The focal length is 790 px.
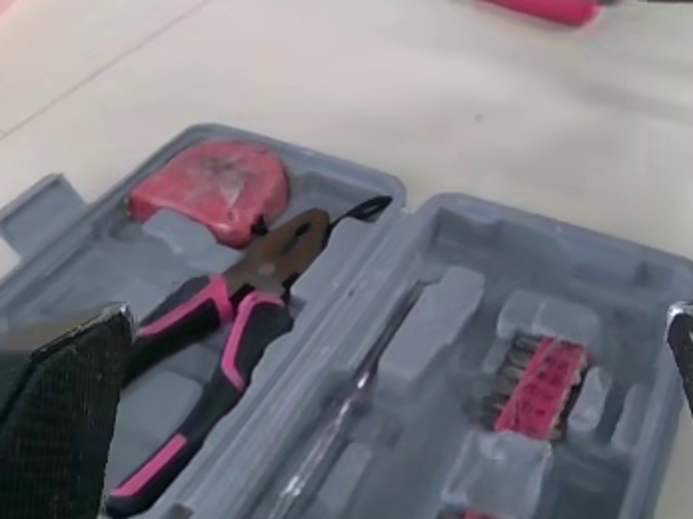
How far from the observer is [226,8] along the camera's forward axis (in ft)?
1.712

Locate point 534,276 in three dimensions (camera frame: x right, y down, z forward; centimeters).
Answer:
(7.5, 0.7, 31.8)

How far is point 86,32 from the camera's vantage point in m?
0.499

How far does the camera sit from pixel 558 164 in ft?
1.274

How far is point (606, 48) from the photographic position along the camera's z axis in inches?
18.80

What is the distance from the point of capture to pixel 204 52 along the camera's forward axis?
1.563ft

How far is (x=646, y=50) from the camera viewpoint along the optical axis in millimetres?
478

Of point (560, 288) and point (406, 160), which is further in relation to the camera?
point (406, 160)

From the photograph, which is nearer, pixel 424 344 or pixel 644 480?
pixel 644 480

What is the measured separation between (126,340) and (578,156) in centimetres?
33.3

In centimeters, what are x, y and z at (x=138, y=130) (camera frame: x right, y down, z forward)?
(-11.0, -6.8, 41.2)

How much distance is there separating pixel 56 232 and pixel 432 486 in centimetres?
18.3

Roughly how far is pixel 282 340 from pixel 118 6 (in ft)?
1.115

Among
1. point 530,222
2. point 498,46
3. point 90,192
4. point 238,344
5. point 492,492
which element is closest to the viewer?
point 492,492

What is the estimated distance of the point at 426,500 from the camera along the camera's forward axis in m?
0.245

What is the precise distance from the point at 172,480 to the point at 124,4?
38.5 centimetres

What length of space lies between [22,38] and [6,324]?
27.0 centimetres

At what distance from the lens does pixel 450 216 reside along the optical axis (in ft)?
1.101

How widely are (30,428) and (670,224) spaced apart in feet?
1.104

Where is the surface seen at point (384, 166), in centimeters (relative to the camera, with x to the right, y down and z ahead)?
(1.8, -4.5, 38.5)

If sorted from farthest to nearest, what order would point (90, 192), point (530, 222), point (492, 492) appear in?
point (90, 192)
point (530, 222)
point (492, 492)

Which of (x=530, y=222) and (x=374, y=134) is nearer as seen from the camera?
(x=530, y=222)

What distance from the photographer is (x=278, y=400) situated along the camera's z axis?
257 mm
